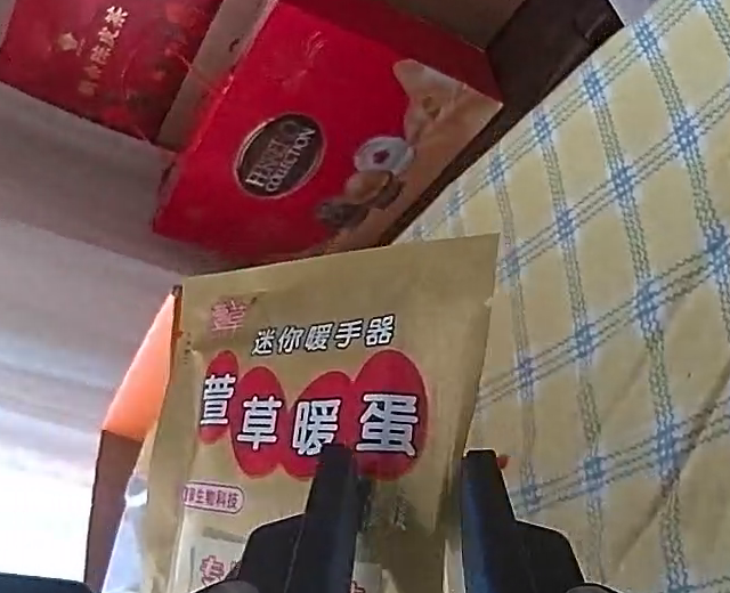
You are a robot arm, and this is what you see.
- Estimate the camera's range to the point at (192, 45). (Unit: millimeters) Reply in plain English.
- Seen from the camera, the point at (192, 45) lies at a depth of 666 millimeters.
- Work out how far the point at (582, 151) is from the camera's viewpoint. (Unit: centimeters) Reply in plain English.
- The point at (582, 151) sits 25.0 centimeters from the camera.
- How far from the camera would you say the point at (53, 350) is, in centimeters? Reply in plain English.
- From the lens, the point at (53, 350) is about 61.6 centimeters away.
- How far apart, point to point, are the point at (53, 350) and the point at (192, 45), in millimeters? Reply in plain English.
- A straight line from the point at (53, 350) to the point at (192, 45) would be 331 millimeters long.
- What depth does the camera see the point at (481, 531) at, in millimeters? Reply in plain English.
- In this image, the depth of the point at (481, 531) is roughly 97 millimeters.
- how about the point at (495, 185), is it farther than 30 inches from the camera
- No.
